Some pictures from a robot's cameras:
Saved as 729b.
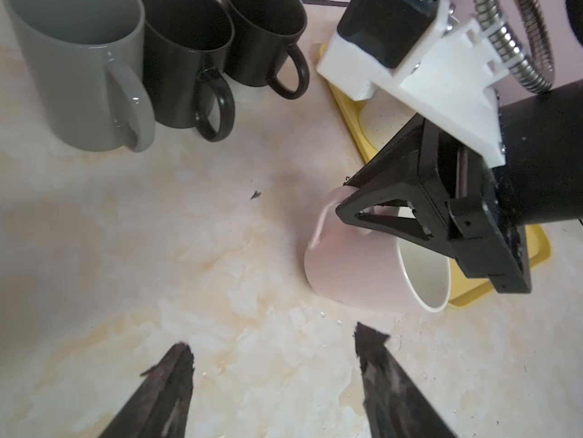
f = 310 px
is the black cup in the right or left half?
left

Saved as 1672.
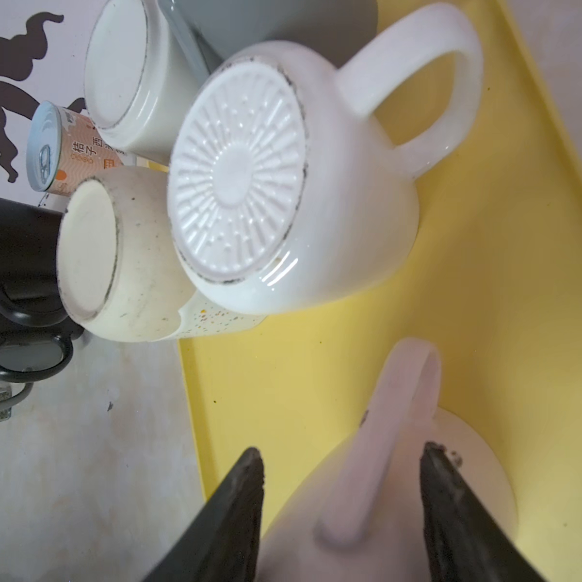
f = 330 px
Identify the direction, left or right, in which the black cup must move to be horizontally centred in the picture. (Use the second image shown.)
right

